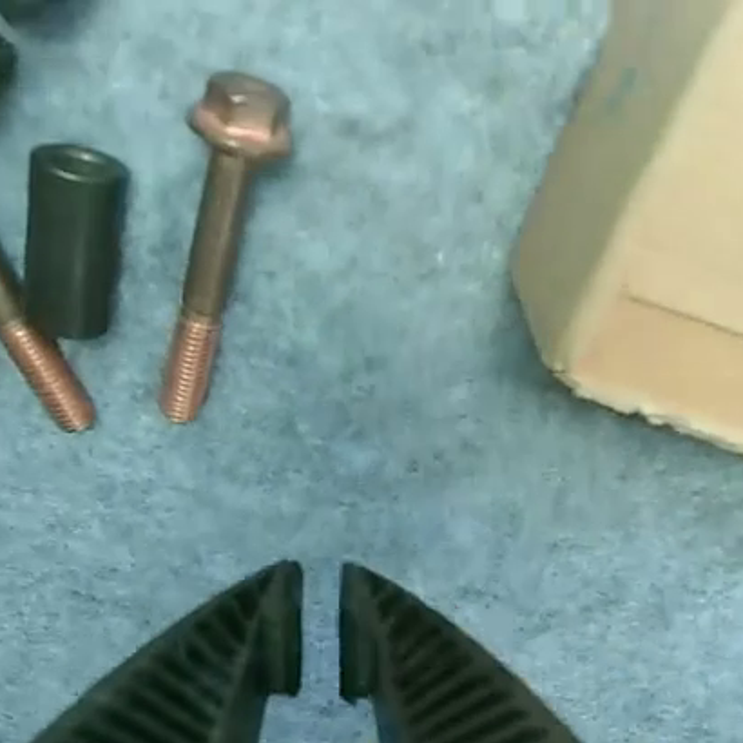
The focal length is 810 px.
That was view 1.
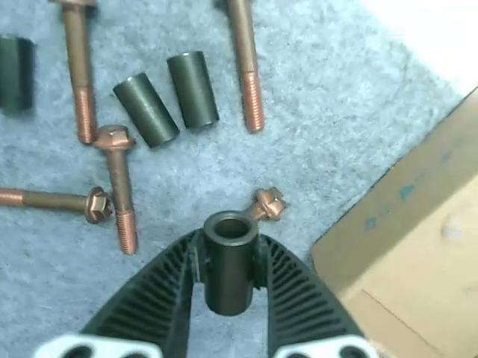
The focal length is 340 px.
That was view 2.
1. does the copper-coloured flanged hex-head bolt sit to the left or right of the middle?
left
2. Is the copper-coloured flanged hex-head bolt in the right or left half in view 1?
left
